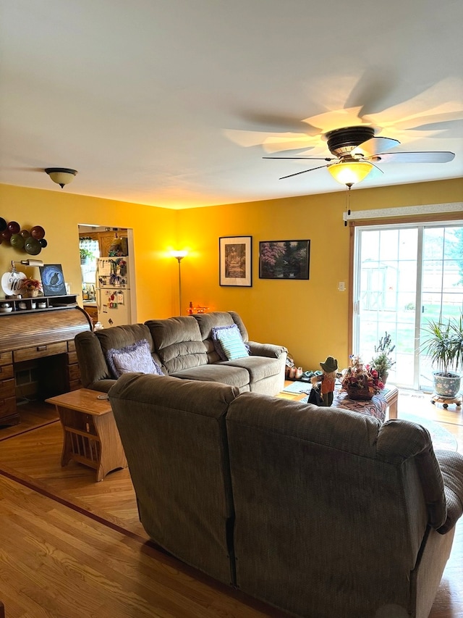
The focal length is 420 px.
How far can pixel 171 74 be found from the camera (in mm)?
2004

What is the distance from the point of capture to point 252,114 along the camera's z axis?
2.53m

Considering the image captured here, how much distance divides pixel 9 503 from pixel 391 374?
4.26 metres

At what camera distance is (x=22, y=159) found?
3.48 m

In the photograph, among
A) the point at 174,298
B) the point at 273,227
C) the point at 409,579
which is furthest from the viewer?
the point at 174,298

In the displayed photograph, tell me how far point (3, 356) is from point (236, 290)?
3.35 meters

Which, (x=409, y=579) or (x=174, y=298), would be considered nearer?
(x=409, y=579)

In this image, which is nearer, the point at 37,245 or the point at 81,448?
the point at 81,448

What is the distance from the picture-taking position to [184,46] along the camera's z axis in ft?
5.75

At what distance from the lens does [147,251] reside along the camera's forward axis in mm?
6305

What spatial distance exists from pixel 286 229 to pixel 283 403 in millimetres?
4396

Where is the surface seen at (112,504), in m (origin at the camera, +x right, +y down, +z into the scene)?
(-0.76, 1.25, 2.67)

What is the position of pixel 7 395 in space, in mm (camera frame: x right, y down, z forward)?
(-2146, 832, 3986)

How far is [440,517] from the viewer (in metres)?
1.48

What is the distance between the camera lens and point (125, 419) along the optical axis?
6.56 feet

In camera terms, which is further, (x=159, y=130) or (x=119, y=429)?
(x=159, y=130)

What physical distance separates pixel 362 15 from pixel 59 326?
3.94 meters

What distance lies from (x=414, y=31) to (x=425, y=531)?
190 cm

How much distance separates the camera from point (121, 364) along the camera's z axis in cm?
357

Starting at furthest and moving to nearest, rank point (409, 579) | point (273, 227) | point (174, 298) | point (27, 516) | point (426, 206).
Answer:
1. point (174, 298)
2. point (273, 227)
3. point (426, 206)
4. point (27, 516)
5. point (409, 579)

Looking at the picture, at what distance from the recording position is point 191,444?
5.85ft

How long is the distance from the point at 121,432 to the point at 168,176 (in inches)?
115

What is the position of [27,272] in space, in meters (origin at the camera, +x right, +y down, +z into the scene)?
(-2.30, -0.42, 4.68)
